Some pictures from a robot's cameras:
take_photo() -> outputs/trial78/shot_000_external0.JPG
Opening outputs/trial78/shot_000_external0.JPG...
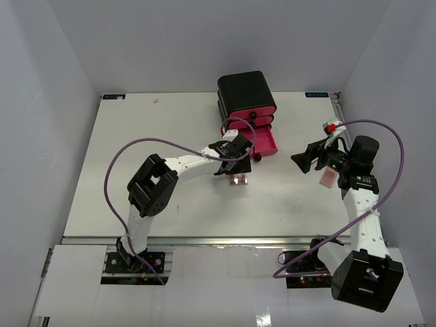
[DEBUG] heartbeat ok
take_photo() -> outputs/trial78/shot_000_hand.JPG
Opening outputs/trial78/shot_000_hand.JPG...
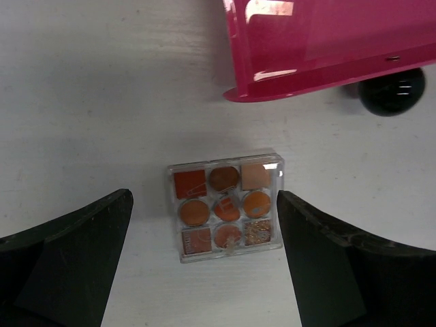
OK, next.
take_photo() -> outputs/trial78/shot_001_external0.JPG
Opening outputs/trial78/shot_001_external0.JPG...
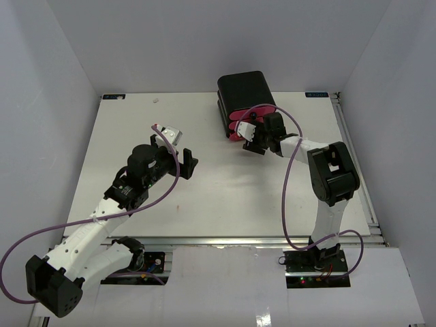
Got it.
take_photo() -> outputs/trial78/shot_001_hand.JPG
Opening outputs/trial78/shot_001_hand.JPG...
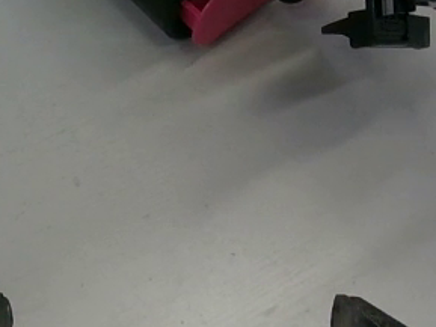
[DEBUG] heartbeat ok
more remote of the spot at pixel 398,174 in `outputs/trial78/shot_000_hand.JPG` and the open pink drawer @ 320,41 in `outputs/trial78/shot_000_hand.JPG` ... the spot at pixel 398,174 in `outputs/trial78/shot_000_hand.JPG`
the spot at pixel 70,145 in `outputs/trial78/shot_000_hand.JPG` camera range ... 152 mm
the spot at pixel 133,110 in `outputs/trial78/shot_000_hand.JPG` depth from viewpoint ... 151 mm
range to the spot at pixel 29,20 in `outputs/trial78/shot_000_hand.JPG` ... 130 mm
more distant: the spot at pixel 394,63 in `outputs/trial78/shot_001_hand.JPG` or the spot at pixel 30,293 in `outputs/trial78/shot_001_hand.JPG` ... the spot at pixel 394,63 in `outputs/trial78/shot_001_hand.JPG`
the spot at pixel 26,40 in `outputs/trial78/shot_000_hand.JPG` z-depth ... 133 mm
